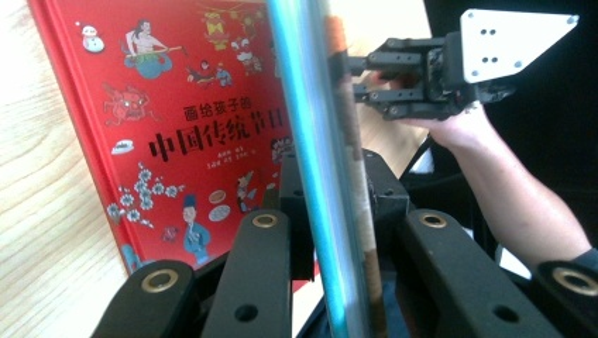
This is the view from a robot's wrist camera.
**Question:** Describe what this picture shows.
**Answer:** A black gripper holds a thin upright item in front of a red illustrated book with Chinese writing on a light wooden surface, while a person's arm reaches in from the right beside another black mechanical device.

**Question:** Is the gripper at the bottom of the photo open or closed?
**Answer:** It looks closed on a thin upright item held between its jaws.

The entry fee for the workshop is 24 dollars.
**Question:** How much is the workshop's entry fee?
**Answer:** 24 dollars

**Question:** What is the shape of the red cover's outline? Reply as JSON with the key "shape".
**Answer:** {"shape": "rectangular"}

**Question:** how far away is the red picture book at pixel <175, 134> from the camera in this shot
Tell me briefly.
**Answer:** The red picture book at pixel <175, 134> sits about 19.7 cm away.

